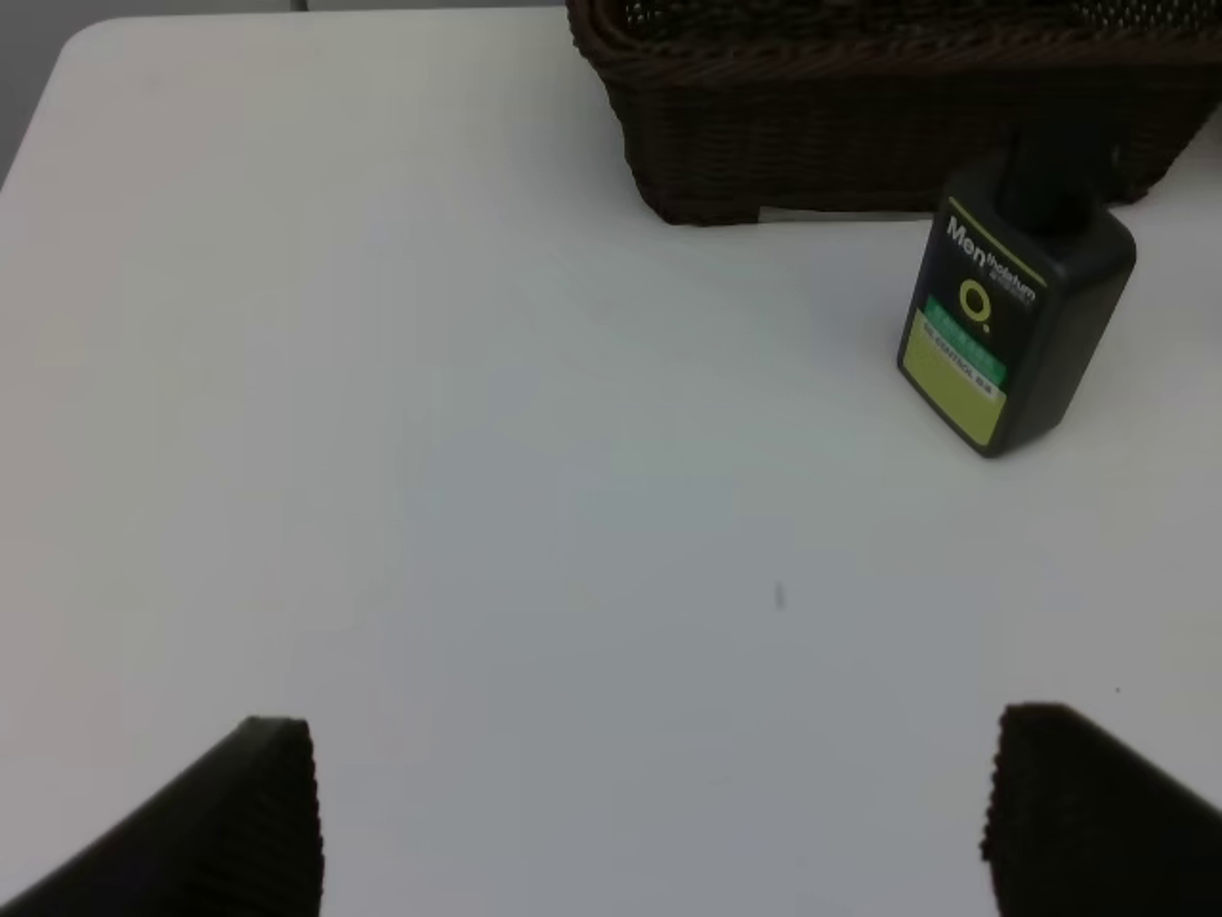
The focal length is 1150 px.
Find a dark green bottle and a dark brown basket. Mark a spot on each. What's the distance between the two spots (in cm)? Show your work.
Dark green bottle: pixel (1011, 306), depth ~ 38.2 cm
Dark brown basket: pixel (900, 117), depth ~ 46.7 cm
Gap in the image plane ~ 8.9 cm
Depth gap = 46.7 - 38.2 = 8.5 cm
Straight-line distance = sqrt(gap in the image plane**2 + depth gap**2) = sqrt(8.9**2 + 8.5**2) = 12.3 cm
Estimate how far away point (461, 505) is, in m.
0.427
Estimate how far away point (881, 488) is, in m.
0.431
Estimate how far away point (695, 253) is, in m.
0.513
